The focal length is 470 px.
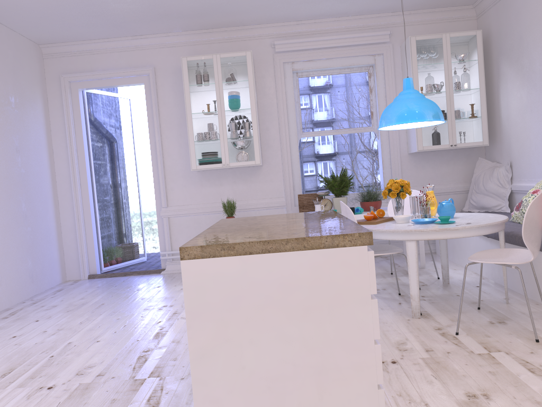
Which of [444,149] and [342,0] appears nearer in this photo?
[342,0]

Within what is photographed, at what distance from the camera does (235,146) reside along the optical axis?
17.8 ft

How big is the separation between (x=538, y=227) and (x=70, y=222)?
517 centimetres

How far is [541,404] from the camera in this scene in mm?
1993

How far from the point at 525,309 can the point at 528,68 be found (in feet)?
8.57

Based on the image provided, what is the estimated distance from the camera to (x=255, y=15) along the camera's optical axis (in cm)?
534

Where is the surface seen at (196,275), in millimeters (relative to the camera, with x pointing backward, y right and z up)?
(-1592, -254, -243)

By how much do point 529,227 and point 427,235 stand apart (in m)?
0.65

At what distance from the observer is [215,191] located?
19.2 ft

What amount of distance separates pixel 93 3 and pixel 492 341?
4549 millimetres

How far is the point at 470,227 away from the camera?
3.14m

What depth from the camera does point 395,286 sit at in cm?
424

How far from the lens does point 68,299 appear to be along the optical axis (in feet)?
15.8

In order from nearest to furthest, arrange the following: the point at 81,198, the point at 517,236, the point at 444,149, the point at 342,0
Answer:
the point at 517,236 < the point at 342,0 < the point at 444,149 < the point at 81,198

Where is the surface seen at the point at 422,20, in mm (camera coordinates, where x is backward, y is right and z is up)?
(-5692, 1839, 2217)

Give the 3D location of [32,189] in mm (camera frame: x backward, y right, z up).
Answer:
(-5309, -2697, 153)

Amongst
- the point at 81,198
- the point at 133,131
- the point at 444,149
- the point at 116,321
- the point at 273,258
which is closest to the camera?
the point at 273,258

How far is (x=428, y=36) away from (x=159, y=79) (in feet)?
10.6

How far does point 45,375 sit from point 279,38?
448cm

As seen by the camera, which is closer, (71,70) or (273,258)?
(273,258)

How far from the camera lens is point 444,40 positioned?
532 cm

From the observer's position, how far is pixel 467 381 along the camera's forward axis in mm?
2264

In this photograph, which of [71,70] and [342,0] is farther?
[71,70]
